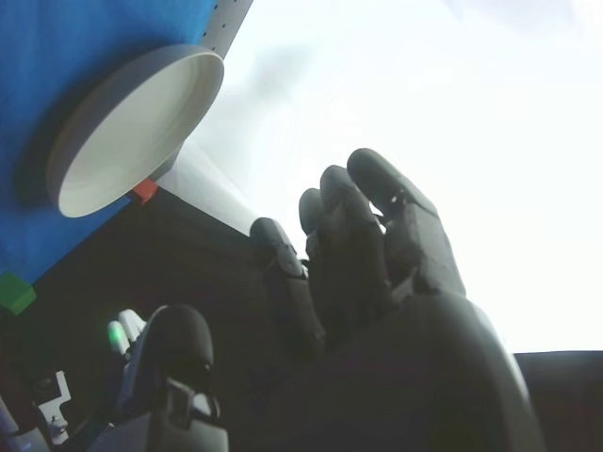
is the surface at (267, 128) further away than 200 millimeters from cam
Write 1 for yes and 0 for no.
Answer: 1
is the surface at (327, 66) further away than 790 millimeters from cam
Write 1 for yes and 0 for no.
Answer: 0
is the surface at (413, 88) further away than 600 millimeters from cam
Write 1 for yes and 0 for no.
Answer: 0
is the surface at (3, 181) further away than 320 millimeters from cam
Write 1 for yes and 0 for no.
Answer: 0
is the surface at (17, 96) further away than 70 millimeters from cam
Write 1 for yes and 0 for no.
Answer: 1
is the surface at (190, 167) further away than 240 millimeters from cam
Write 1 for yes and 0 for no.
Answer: 1
